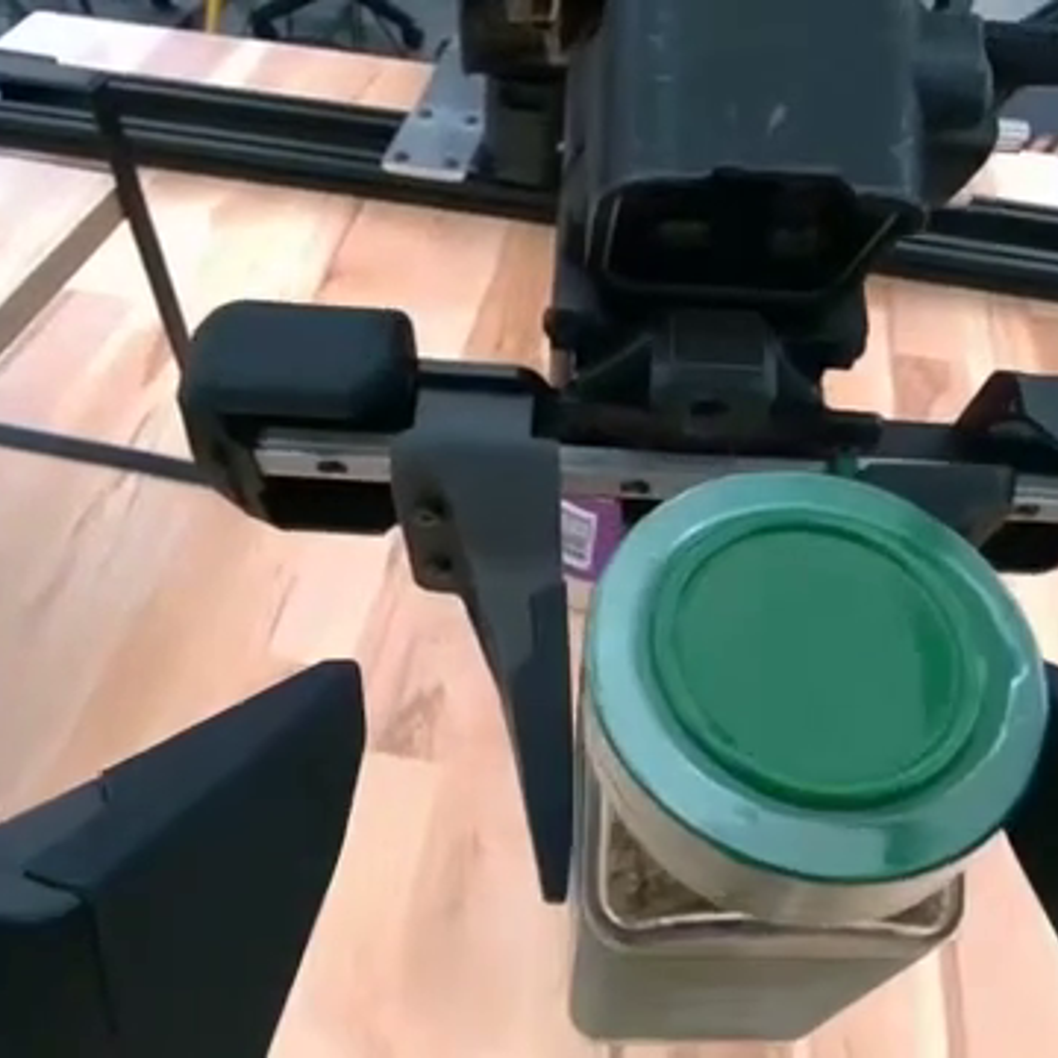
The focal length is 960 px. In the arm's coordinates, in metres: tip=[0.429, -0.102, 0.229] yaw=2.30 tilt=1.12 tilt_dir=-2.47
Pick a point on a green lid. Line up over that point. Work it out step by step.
Green lid: pixel (824, 648)
Where the gripper would land: (668, 704)
Offset right in the picture ~ 0.011 m
Offset up in the picture ~ -0.007 m, after correcting for the viewing angle (in raw pixels, the point is above the landing spot)
Picture right, in the arm's axes = (cos(yaw), sin(yaw)) = (cos(2.30), sin(2.30)) = (-0.666, 0.746)
Picture up, in the arm's axes = (-sin(yaw), cos(yaw)) = (-0.746, -0.666)
Move = offset right * picture right + offset up * picture up = 0.011 * (-0.666, 0.746) + (-0.007) * (-0.746, -0.666) = (-0.002, 0.013) m
Target = tip + move = (0.429, -0.102) + (-0.002, 0.013) = (0.427, -0.089) m
Length of the move = sqrt((-0.002)**2 + 0.013**2) = 0.013 m
Lined up to begin with (within 0.02 m)? 0.013 < 0.02, so yes
